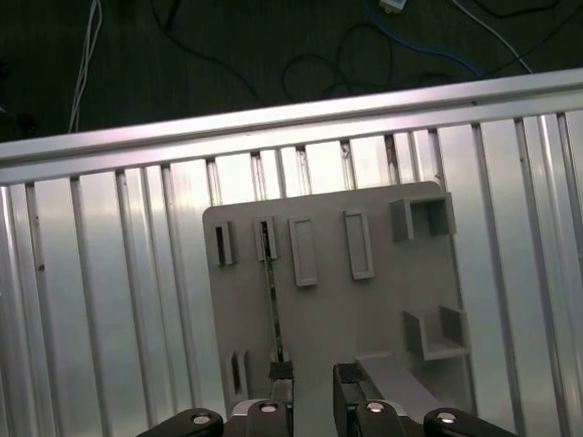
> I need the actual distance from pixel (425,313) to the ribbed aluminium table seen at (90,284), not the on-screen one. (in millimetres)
291 millimetres.
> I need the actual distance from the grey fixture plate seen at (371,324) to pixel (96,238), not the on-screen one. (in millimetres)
249 millimetres.
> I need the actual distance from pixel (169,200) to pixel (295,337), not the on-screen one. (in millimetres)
162 millimetres.
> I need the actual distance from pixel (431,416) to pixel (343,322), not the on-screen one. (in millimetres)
231 millimetres.
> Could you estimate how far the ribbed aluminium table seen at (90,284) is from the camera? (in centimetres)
34.2 centimetres.
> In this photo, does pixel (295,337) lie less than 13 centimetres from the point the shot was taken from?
No.
